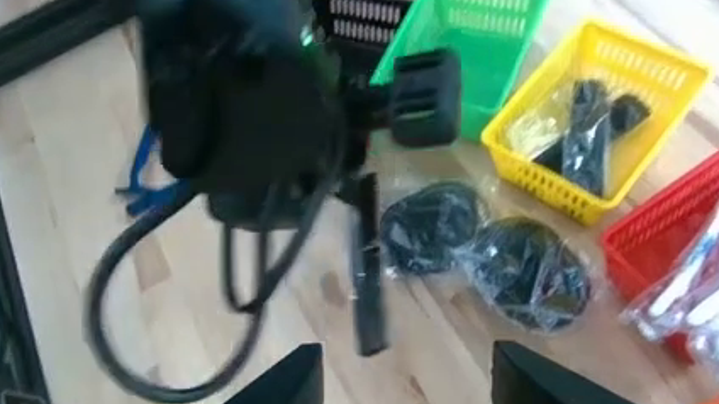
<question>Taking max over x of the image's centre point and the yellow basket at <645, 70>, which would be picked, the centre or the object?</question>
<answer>the object</answer>
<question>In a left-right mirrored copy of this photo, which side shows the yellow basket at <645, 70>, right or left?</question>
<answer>left</answer>
